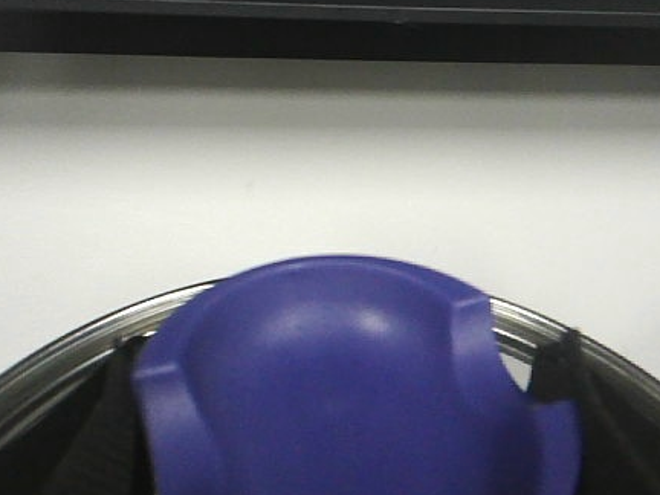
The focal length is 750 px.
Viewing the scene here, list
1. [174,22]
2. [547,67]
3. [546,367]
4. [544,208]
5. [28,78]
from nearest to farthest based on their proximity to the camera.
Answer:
[546,367] < [174,22] < [28,78] < [547,67] < [544,208]

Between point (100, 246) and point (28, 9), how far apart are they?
0.139m

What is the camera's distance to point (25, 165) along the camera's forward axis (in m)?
0.366

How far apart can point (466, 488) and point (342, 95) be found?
11.50 inches

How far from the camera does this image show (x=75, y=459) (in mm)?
80

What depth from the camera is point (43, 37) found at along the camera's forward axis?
287mm

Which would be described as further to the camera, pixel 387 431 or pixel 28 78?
pixel 28 78

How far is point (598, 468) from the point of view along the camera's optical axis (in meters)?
0.091

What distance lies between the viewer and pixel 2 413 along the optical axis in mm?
161

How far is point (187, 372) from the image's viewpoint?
0.348 ft

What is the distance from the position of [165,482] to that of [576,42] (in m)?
0.277

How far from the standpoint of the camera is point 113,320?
180mm

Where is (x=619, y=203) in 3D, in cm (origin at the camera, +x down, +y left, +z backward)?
(-2.4, -16.1, -41.6)

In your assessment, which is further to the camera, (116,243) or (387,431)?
(116,243)

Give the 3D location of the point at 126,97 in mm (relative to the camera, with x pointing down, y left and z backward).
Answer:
(-72, 98, -361)

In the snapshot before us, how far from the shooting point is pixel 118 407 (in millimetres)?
92

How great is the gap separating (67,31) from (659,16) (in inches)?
9.65

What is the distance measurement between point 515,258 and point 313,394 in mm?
322

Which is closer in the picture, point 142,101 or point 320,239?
point 142,101

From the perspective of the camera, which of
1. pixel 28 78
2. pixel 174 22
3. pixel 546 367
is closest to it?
pixel 546 367

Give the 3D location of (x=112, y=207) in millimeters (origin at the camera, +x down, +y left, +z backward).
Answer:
(-20, 108, -379)

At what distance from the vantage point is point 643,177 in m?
0.412
